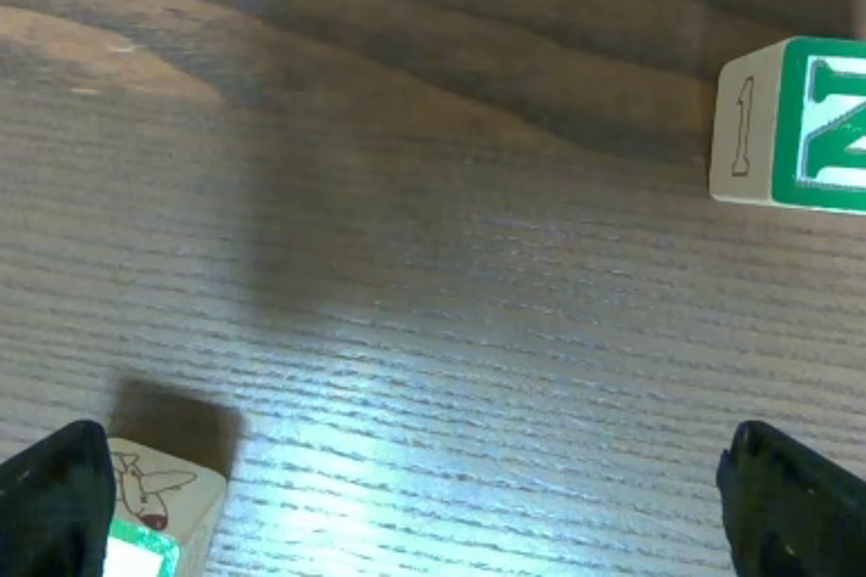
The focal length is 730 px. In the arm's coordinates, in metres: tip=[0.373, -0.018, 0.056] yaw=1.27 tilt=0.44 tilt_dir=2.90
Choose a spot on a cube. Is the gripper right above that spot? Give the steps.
Cube: pixel (831, 115)
Spot straight below the gripper: (415, 358)
Error right in the picture ≈ 0.073 m
Error up in the picture ≈ 0.050 m
Picture right, in the arm's axes = (cos(yaw), sin(yaw)) = (cos(1.27), sin(1.27)) = (0.296, 0.955)
Picture up, in the arm's axes = (-sin(yaw), cos(yaw)) = (-0.955, 0.296)
Move = error right * picture right + error up * picture up = 0.073 * (0.296, 0.955) + 0.050 * (-0.955, 0.296) = (-0.026, 0.085) m
New position = tip + move = (0.373, -0.018) + (-0.026, 0.085) = (0.347, 0.067) m
Distance to move = sqrt((-0.026)^2 + 0.085^2) = 0.089 m
Lined up (within 0.02 m)? 0.089 >= 0.02, so no
